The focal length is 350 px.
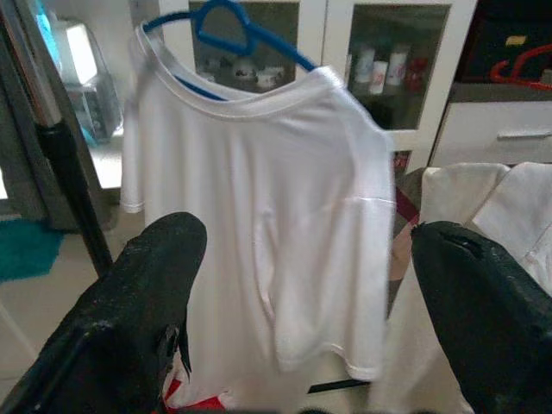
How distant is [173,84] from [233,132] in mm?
92

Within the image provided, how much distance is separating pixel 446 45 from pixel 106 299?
1.024m

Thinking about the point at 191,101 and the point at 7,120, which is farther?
the point at 7,120

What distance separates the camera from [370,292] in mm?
328

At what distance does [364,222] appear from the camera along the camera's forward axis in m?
0.301

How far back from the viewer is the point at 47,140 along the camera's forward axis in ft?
1.170

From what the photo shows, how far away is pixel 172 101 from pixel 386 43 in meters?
0.714

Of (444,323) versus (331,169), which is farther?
(331,169)

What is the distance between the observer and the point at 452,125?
102.2 cm

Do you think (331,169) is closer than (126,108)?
Yes

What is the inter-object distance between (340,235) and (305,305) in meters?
0.103

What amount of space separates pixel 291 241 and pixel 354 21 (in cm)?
71.4

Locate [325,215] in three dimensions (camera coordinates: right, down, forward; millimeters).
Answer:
(43, 6, 324)

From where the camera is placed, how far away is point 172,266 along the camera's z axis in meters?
0.079

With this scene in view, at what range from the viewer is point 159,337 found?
0.233 feet

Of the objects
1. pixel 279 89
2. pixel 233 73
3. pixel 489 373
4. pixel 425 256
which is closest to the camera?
pixel 489 373

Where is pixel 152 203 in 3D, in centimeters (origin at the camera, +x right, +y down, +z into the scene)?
(-17.0, -0.7, 46.8)

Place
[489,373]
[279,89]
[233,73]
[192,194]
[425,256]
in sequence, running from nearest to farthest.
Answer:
1. [489,373]
2. [425,256]
3. [279,89]
4. [192,194]
5. [233,73]

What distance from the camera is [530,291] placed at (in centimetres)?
6.5

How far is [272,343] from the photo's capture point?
46.1cm

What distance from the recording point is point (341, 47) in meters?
0.852

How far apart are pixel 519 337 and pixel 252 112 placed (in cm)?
28.4

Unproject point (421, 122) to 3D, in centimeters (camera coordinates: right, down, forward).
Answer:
(41.1, -24.9, 100.0)
